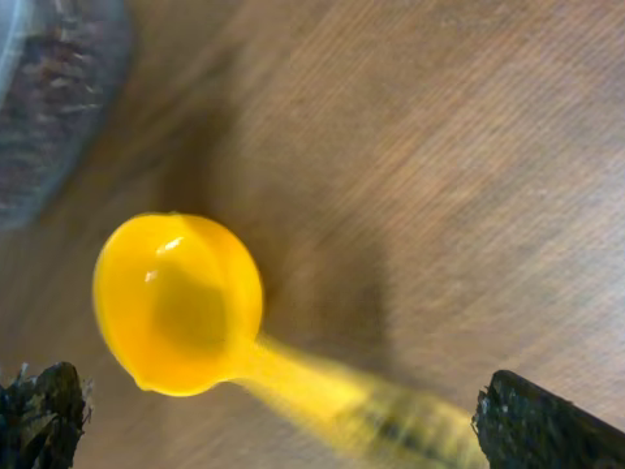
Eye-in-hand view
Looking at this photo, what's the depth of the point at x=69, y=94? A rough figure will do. From where the picture was taken, the point at x=69, y=94 is about 0.15 metres away.
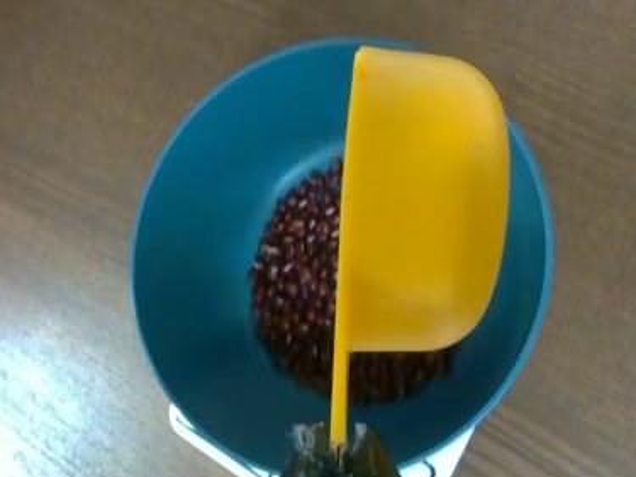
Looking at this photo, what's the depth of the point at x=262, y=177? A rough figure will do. From where the picture was taken, the point at x=262, y=177 is about 0.28 metres away.
